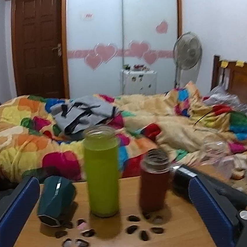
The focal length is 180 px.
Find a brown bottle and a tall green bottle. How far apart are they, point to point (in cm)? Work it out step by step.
Brown bottle: at (154, 181), depth ≈ 30.8 cm
Tall green bottle: at (102, 171), depth ≈ 28.8 cm
Difference across the image ≈ 9.5 cm
Depth difference = 30.8 − 28.8 = 2.0 cm
Total distance = √(difference across the image² + depth difference²) = √(9.5² + 2.0²) = 9.7 cm
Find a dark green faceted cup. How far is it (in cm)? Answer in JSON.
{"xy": [55, 203], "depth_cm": 29.2}
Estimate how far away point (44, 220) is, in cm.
29.0
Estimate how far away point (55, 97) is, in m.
2.795
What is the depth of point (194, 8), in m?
1.700
